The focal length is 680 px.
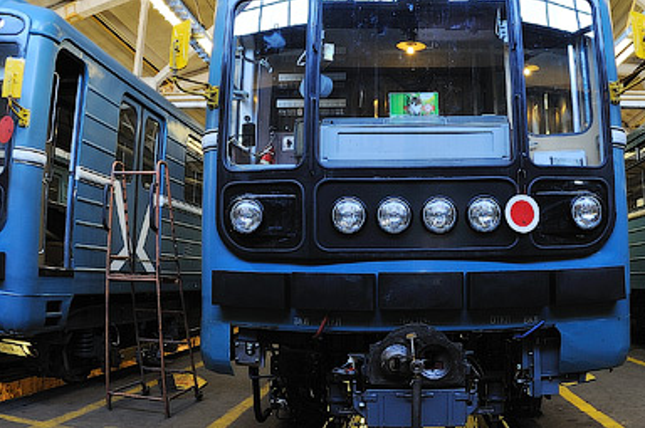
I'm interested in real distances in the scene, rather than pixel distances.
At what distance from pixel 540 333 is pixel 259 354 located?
1.52 metres

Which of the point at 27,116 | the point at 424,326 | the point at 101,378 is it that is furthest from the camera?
the point at 101,378

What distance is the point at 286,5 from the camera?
12.7ft

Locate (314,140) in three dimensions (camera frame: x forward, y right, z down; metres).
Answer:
(3.66, -0.03, -0.41)

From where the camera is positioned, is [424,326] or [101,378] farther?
[101,378]

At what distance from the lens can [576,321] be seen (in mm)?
3549

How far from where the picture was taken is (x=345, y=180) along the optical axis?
357cm

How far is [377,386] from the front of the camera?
3455mm

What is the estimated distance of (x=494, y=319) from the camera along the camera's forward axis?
3.49m

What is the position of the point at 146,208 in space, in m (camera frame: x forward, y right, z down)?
(7.81, -1.89, -0.10)

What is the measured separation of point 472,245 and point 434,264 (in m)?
0.22

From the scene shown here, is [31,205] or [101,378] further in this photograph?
[101,378]

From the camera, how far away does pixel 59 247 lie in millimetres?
6838

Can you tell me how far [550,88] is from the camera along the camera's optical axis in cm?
367

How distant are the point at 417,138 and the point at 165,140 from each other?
5610 millimetres

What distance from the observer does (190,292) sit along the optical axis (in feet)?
33.3

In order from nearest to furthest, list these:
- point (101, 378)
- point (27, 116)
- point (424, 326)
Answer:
point (424, 326) < point (27, 116) < point (101, 378)

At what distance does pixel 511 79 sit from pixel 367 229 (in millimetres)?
1147

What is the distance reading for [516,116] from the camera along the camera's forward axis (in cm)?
354

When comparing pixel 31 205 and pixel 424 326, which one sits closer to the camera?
pixel 424 326

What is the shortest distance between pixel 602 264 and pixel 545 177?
55cm

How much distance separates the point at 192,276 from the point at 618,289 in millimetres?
6779

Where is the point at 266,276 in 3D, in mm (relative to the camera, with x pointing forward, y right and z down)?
(3609, -268, 301)
